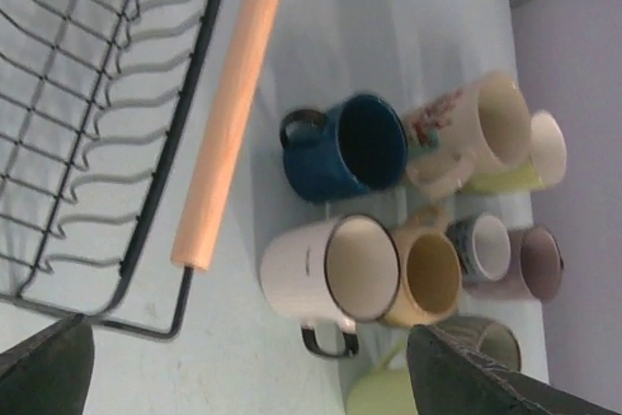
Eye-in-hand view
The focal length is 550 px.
Q: A gripper heading camera-right to come level with the cup halts here. Which error is this, overshot or stopped short?
A: stopped short
Q: Which half of the photo could be discarded by mistake without losing the white mug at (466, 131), left or right?
A: left
Q: Should someone push the white mug leftward, as the camera sees it, to bring it within the gripper's reach?
A: yes
